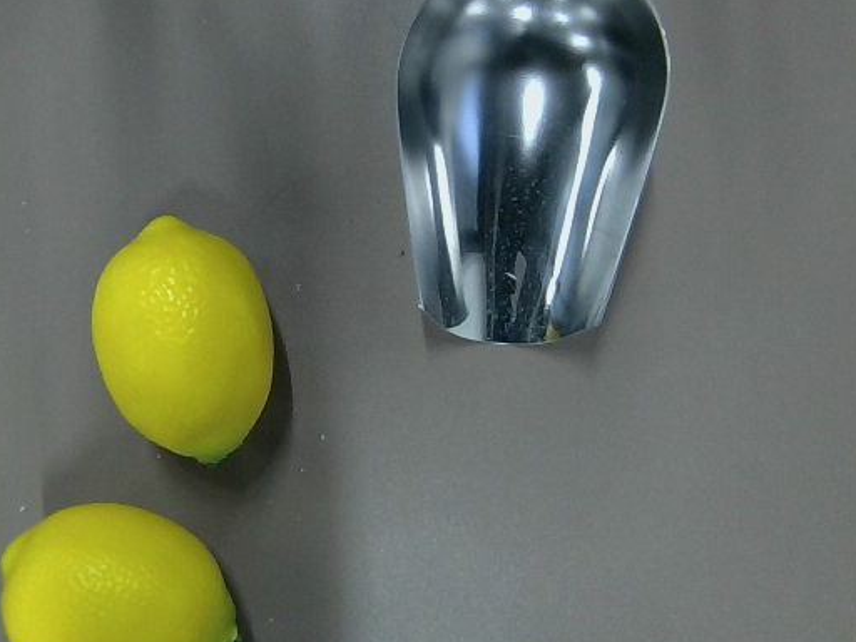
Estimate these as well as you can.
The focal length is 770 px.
Question: Measured side to side, is the lemon near x=183, y=343 larger than 12 centimetres?
Answer: nope

